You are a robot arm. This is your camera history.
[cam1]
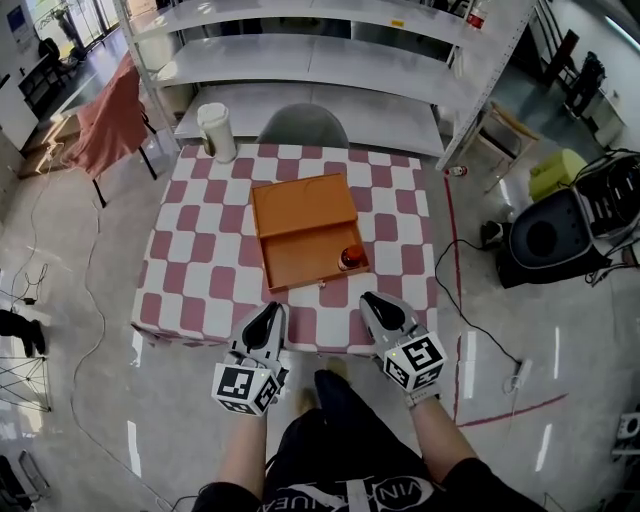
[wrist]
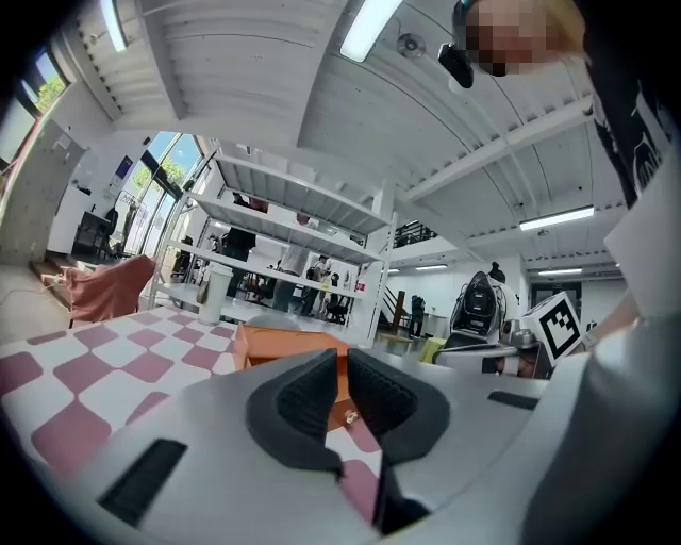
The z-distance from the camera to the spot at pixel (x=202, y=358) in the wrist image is 0.8 ft.
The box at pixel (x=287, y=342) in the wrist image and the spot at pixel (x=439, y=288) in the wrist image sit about 18.3 ft from each other.
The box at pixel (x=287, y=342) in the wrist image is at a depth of 1.1 ft.
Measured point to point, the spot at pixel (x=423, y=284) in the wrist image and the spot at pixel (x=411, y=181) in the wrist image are 13.3 ft apart.
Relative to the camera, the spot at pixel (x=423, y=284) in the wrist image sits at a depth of 17.4 ft.
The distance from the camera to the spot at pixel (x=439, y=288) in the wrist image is 15.7 ft.
